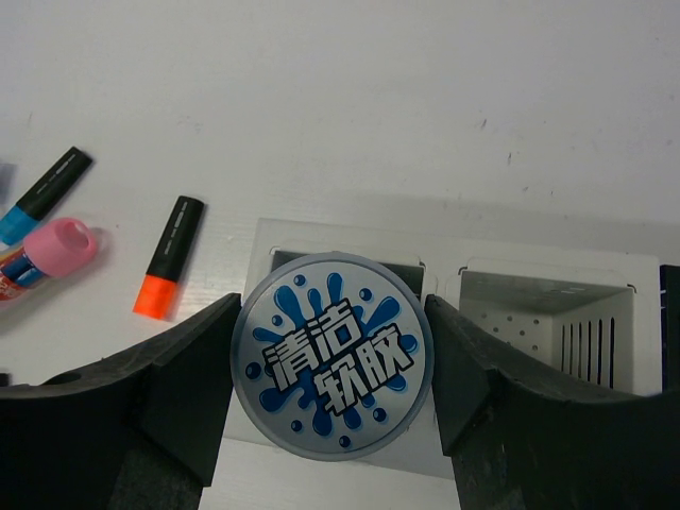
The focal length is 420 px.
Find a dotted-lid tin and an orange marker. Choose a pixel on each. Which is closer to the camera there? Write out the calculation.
Dotted-lid tin: at (334, 351), depth ~ 12.6 cm
Orange marker: at (154, 300), depth ~ 33.3 cm
Comparison: 12.6 < 33.3
Closer to the camera: dotted-lid tin
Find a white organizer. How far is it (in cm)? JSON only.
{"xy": [577, 308], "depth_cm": 23.8}
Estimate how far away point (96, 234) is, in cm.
36.9
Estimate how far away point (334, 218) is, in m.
0.343
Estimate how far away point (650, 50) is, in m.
0.341
